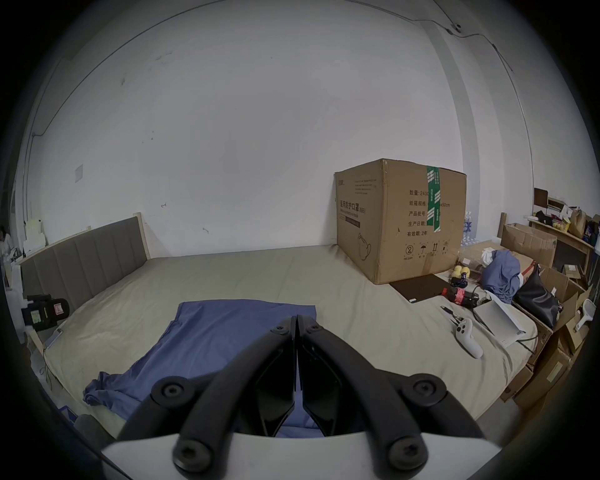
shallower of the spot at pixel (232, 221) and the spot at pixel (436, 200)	spot at pixel (436, 200)
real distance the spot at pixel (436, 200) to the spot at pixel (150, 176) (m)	1.762
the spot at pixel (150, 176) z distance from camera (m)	0.966
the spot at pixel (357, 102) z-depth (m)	0.987
